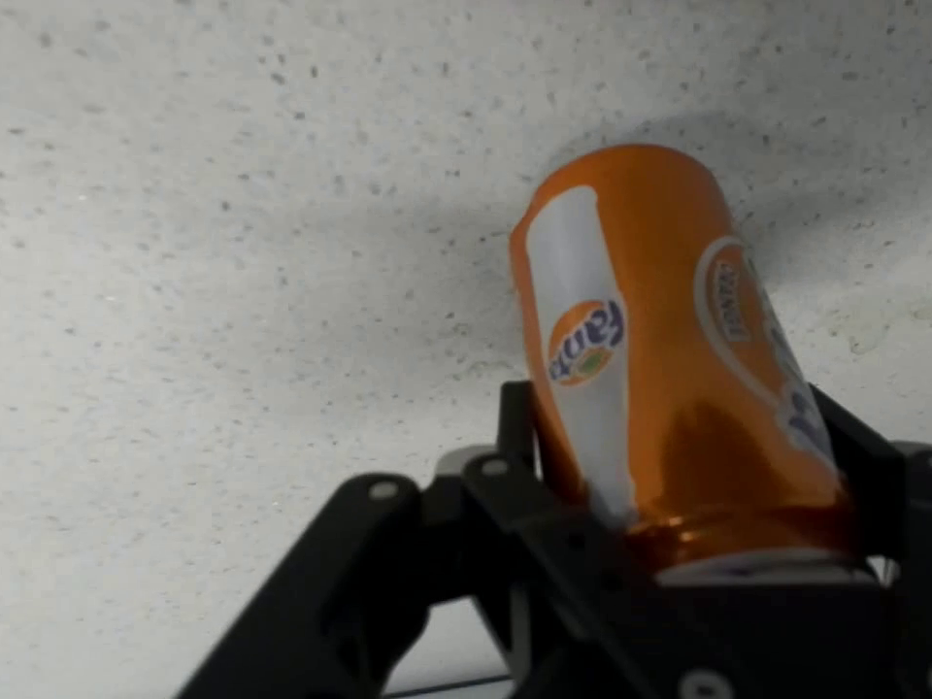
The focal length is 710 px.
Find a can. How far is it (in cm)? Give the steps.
Position in the image: (653, 290)
Endpoints: (537, 417), (783, 334)
Span in the image = √((783 - 537)² + (417 - 334)²) = 260 px
Actual span ≈ 5.4 cm
Depth = focal length · actual span / span in the image = 710 · 5.4 / 260 = 14.7 cm
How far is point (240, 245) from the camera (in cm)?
19.7
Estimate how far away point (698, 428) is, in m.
0.126
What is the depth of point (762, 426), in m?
0.126
